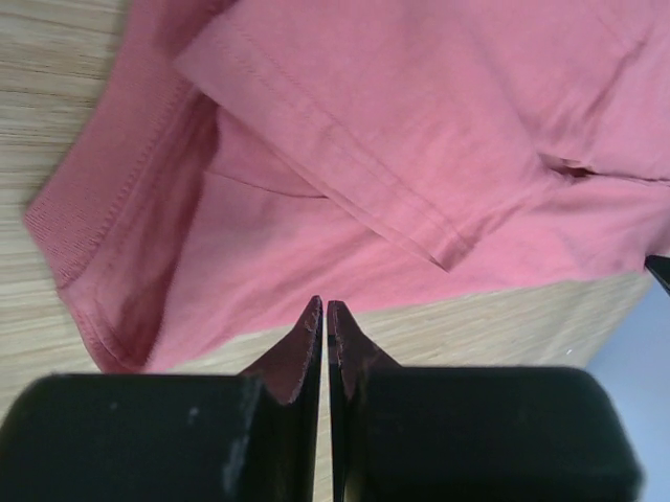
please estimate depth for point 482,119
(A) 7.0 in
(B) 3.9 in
A
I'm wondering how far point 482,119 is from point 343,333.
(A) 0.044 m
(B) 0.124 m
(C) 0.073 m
B
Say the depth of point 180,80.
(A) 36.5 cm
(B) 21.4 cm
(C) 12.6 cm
C
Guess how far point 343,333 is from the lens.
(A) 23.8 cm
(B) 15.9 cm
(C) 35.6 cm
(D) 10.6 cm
D
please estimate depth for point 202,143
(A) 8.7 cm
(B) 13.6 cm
B
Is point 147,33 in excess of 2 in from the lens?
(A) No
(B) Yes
B
